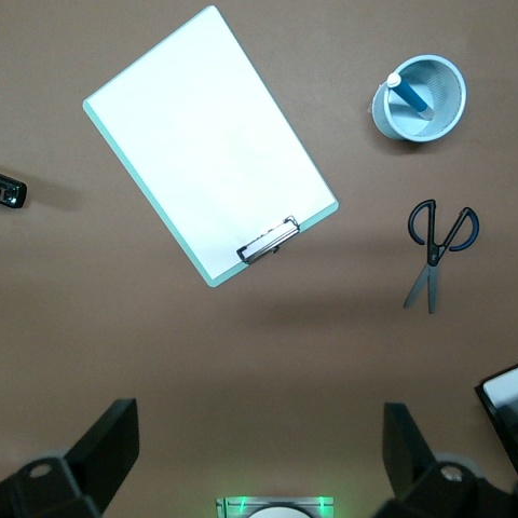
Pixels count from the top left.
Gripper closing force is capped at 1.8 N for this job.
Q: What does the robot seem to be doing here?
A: It looks like it's handling or tidying office supplies on a desk, though nothing is in the gripper yet.
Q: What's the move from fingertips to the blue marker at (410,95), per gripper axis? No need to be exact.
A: 149 mm to the right, then 211 mm up, then 334 mm forward
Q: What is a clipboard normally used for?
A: It holds paper in place and gives a firm surface to write on.
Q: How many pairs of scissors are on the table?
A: One pair
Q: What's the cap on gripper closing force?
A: 1.8 N
